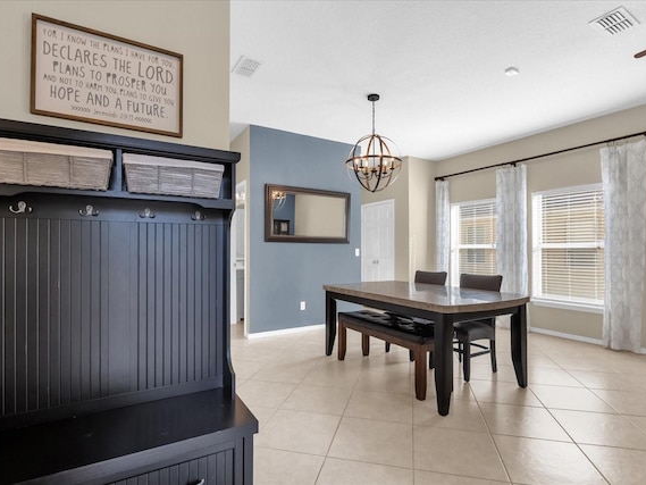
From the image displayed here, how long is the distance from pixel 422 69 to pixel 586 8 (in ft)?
3.78

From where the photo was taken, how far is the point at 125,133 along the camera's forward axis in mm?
1167

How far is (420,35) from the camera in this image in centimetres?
254

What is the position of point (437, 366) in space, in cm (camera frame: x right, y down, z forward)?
(78, 84, 235)

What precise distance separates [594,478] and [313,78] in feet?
11.1

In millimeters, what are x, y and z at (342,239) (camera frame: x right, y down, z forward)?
(283, -48, 5080)

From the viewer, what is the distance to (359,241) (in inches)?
207

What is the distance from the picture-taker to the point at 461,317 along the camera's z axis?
238 centimetres

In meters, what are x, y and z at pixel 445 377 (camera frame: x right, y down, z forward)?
(0.82, 0.90, 2.32)

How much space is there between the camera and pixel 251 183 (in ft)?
14.4

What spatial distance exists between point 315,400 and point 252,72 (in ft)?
9.08

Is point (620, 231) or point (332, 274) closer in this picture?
point (620, 231)

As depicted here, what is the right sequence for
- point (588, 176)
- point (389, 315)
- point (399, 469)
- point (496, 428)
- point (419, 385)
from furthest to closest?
point (588, 176) > point (389, 315) > point (419, 385) > point (496, 428) > point (399, 469)

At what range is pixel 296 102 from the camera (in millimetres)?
3762

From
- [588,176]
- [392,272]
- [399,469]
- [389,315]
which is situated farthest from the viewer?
[392,272]

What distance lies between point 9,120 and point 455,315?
237 centimetres

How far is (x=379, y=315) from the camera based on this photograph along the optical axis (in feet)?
11.2

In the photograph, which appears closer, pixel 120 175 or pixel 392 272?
pixel 120 175

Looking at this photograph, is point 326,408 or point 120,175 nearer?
point 120,175

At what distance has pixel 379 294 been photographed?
113 inches

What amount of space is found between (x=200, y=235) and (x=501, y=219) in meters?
4.74

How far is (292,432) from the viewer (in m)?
2.13

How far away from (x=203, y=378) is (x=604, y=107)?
4.79 metres
